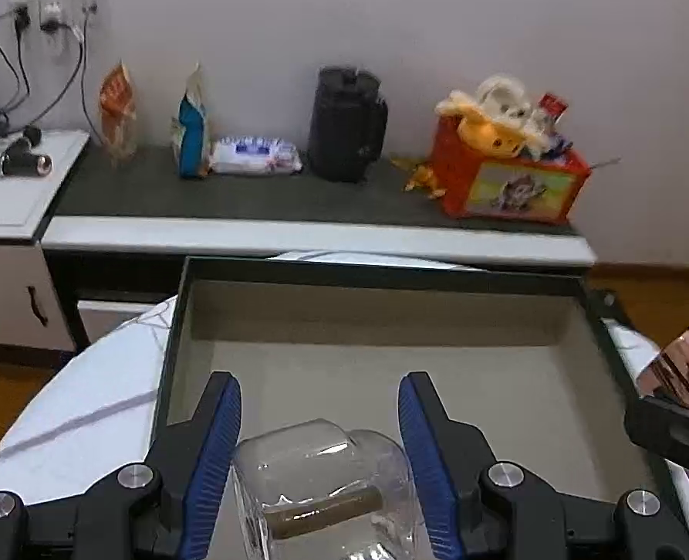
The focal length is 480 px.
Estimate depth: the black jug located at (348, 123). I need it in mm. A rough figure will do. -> Roughly 933mm
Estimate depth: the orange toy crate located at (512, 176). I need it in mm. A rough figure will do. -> Roughly 966mm
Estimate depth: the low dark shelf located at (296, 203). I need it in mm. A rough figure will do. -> Roughly 964mm
